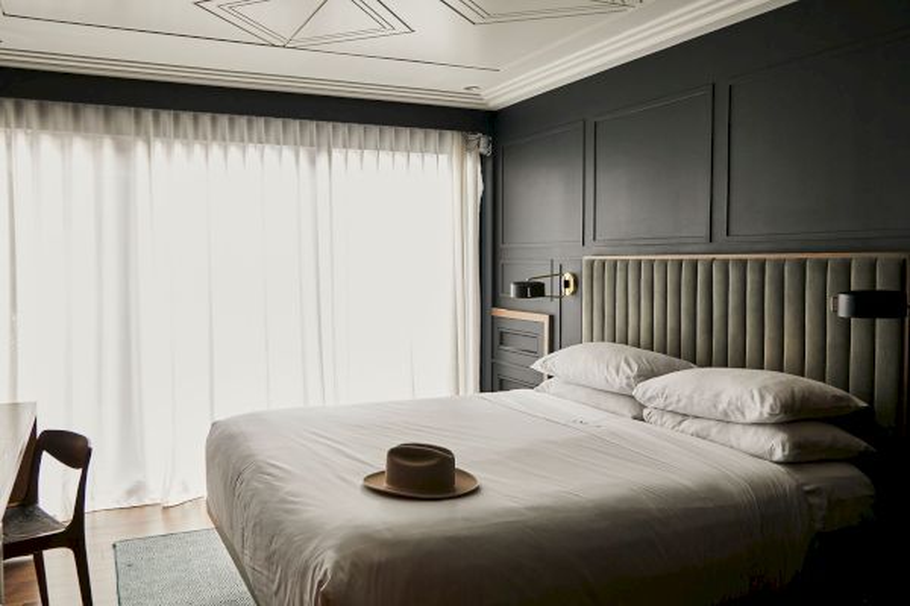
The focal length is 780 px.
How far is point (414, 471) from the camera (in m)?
2.160
